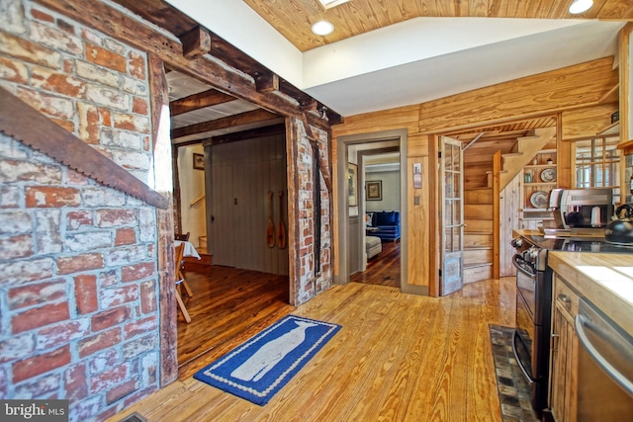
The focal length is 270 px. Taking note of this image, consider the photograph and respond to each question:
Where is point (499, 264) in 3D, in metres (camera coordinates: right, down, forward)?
(2.76, 0.80, 4.06)

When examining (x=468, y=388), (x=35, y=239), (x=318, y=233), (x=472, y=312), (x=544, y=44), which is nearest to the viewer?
(x=35, y=239)

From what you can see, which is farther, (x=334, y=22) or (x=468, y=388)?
(x=334, y=22)

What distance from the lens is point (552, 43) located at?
202 cm

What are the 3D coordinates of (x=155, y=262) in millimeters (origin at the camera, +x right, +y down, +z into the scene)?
(-1006, 322, 1693)

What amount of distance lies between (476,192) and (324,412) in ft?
13.1

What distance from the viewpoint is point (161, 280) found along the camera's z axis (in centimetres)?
171

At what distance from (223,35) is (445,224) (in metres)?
3.04

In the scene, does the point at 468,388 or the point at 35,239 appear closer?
the point at 35,239

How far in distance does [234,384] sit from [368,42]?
2.87 meters

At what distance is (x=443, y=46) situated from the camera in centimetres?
211

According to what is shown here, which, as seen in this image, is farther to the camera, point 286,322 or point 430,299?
point 430,299

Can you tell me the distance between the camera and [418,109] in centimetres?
329

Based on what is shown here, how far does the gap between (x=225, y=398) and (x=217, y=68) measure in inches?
93.1

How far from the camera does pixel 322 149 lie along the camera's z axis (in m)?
3.68

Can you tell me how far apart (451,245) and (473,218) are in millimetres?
1152

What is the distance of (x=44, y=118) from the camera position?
126 centimetres

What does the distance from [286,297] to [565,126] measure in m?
3.26

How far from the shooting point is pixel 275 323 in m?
2.67

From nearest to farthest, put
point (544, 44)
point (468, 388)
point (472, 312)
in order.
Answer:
point (468, 388)
point (544, 44)
point (472, 312)

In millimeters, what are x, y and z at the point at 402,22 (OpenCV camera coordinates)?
(705, -1556, 2229)

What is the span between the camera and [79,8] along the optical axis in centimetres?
138

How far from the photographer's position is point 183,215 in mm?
5703
